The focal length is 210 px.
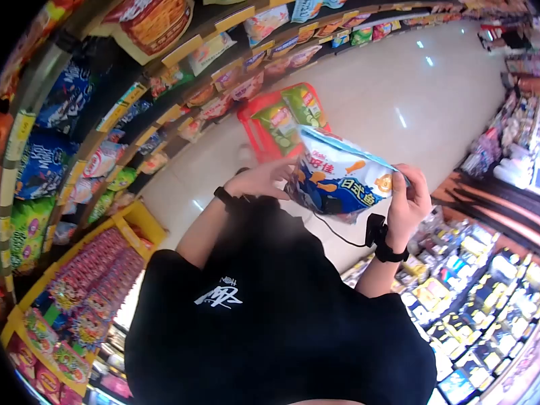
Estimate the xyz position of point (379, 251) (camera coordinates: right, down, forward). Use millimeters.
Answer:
(198, 89, 334)

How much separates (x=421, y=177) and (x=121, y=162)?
80.4cm

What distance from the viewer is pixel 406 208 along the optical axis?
0.255 m

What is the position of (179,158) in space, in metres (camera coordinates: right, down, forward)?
(-0.550, -0.260, 1.146)

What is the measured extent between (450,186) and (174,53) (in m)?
1.993

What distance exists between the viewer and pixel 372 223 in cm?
35.3

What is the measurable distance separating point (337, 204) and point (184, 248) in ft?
0.948

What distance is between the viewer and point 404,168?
25.3 cm

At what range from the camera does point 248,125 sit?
105.0cm

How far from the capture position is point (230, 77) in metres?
0.679

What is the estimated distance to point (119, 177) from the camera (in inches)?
27.10

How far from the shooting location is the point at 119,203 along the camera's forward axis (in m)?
0.960

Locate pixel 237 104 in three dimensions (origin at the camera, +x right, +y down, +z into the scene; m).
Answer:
(-0.192, -0.557, 1.082)

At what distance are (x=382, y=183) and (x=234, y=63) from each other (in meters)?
0.594

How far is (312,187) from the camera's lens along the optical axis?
1.074 feet

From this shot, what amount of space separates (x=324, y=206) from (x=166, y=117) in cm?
57.5

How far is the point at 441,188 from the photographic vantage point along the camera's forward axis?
51.83 inches

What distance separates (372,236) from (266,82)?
3.254ft
